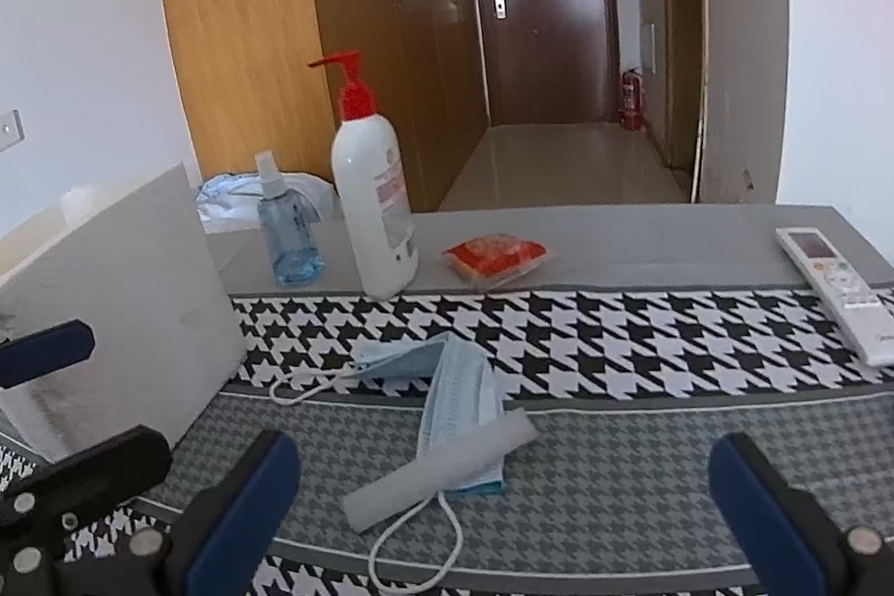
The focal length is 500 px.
Question: Report the longest visible dimension of the red packet.
Answer: 8.0 centimetres.

Question: How far into the scene is the red packet, counting from the camera?
Answer: 40.1 centimetres.

Question: Determine whether the white remote or the pale translucent bar is closer to the camera.
Answer: The pale translucent bar.

Question: What's the distance between the blue spray bottle at (288, 228) and the white foam box at (121, 309)?
Answer: 20.4 centimetres.

Question: ok so the white pump bottle at (373, 195) and the light blue face mask, which one is further away from the camera in this shot
Answer: The white pump bottle.

